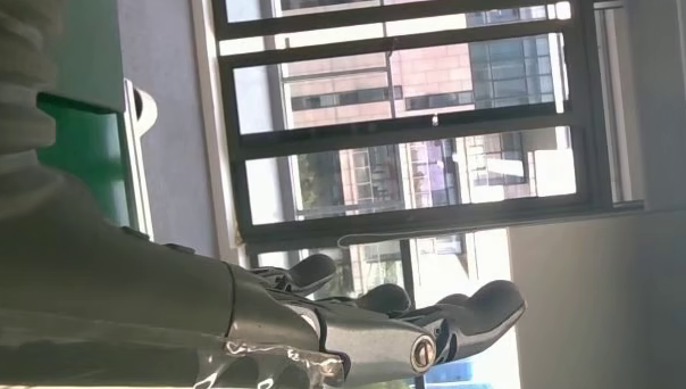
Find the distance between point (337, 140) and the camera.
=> 84.6 inches
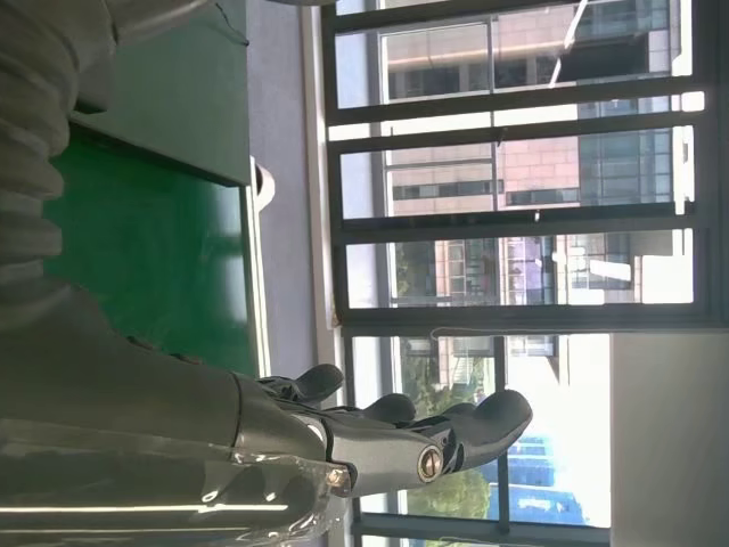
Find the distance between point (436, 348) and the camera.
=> 84.5 inches
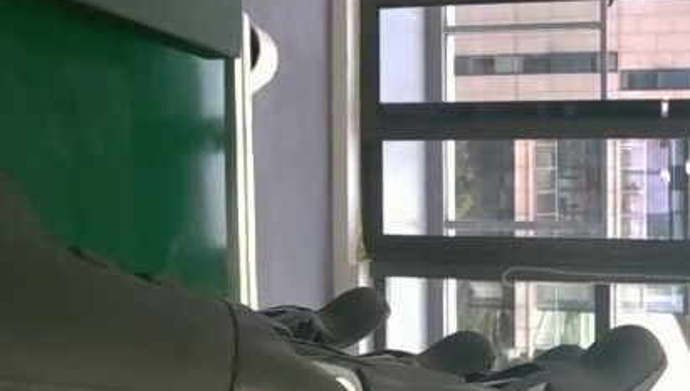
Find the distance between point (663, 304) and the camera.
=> 75.9 inches
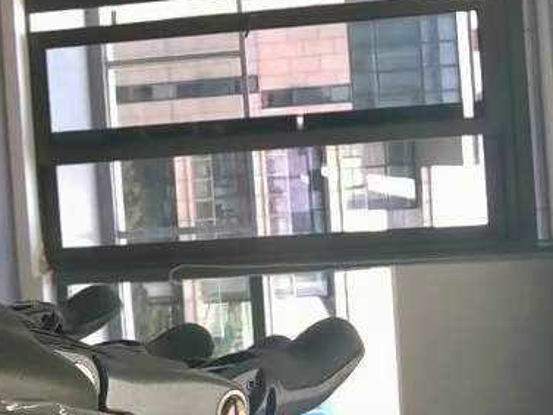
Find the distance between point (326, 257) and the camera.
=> 83.1 inches
